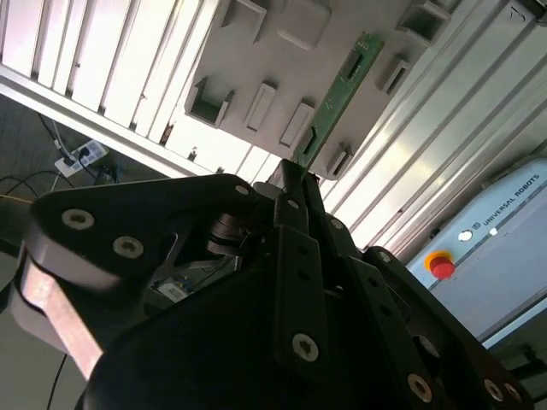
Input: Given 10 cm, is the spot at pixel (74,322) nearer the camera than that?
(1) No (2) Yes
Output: 2
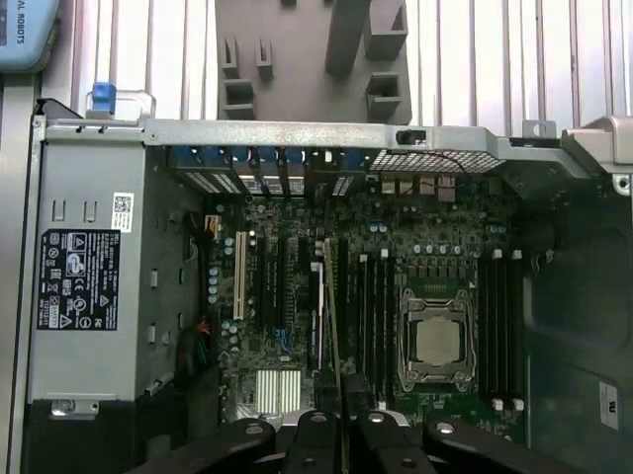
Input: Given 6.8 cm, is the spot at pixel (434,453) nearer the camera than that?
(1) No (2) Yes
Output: 1
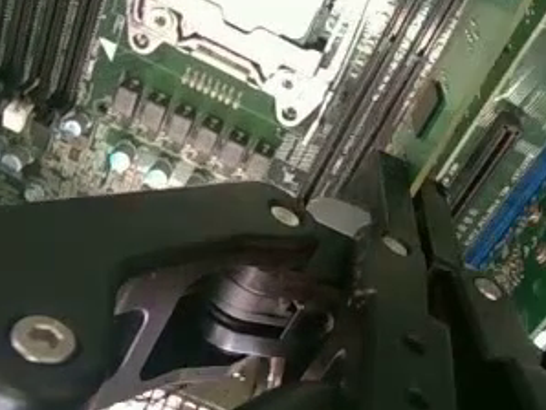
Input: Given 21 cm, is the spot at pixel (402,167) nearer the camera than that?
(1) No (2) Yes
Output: 2
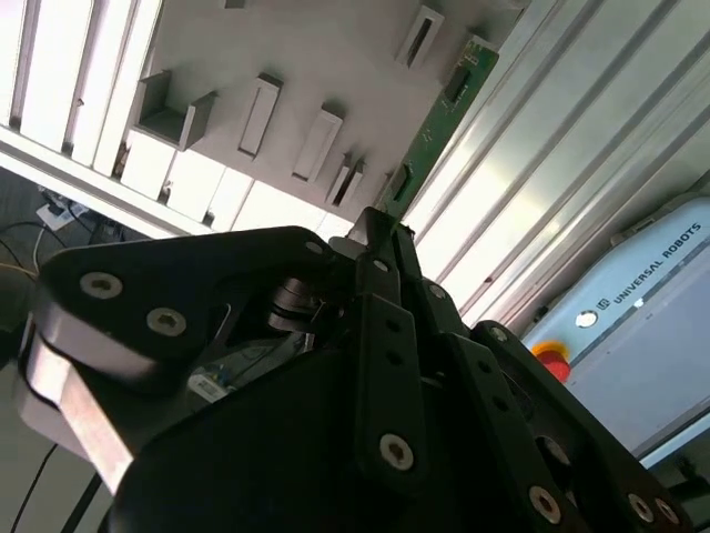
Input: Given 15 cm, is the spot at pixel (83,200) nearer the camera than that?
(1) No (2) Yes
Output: 1
